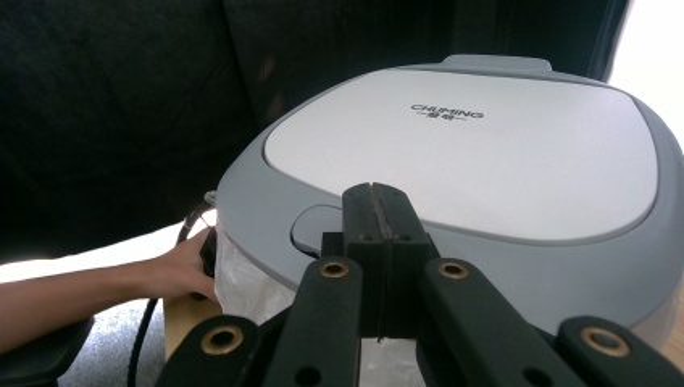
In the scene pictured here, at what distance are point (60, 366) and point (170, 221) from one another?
937 mm

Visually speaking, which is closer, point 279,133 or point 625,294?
point 625,294

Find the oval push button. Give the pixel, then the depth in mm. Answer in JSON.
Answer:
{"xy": [312, 231], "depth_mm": 109}

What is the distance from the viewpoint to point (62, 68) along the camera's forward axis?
2.925 feet

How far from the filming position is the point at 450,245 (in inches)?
3.83

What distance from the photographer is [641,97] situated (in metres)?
1.482

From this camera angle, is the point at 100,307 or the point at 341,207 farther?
the point at 100,307

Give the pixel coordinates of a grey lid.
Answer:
[484,152]

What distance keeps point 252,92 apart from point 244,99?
0.034 metres

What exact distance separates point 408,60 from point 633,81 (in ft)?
3.249

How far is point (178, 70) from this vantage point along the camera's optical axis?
101.9 centimetres

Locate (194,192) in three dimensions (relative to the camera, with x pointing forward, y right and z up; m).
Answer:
(1.223, -0.513, 0.001)

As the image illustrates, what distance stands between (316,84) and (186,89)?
17.07 inches

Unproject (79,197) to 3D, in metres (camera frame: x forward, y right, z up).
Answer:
(1.076, -0.808, -0.014)

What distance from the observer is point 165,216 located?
48.08 inches

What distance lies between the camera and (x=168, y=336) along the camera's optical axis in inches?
15.43

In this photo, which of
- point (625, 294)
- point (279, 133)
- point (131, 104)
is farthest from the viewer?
point (131, 104)

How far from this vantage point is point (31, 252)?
111.2 cm

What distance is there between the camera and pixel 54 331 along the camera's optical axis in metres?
0.386
